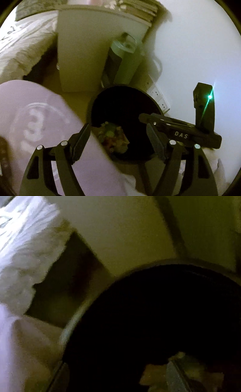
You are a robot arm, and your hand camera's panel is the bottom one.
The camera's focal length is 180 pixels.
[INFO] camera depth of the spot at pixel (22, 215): 1617mm
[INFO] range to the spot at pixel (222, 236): 373mm
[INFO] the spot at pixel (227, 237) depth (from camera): 376mm
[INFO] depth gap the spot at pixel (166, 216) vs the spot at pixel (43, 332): 86mm
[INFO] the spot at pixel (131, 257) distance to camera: 728mm
